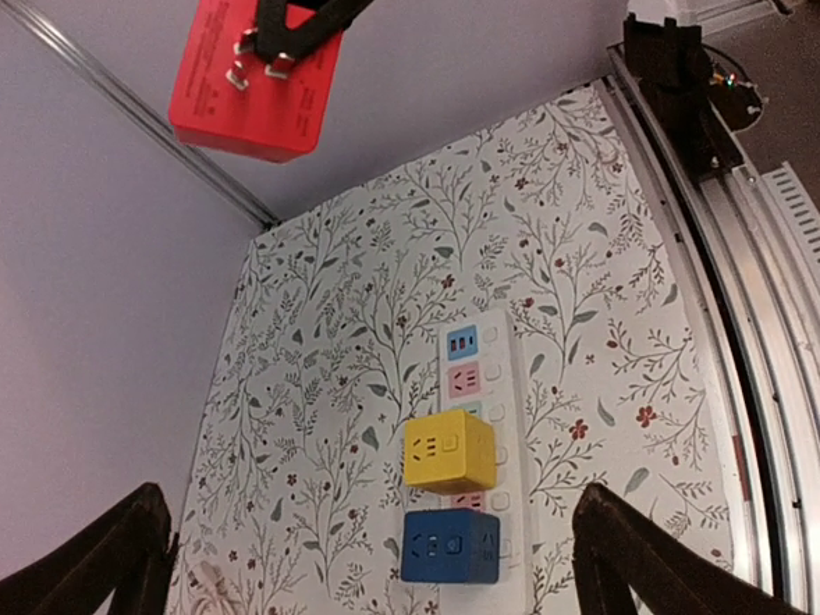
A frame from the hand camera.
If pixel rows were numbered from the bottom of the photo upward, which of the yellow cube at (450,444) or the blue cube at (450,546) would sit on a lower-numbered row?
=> the blue cube
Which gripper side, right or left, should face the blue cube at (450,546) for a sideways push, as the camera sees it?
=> right
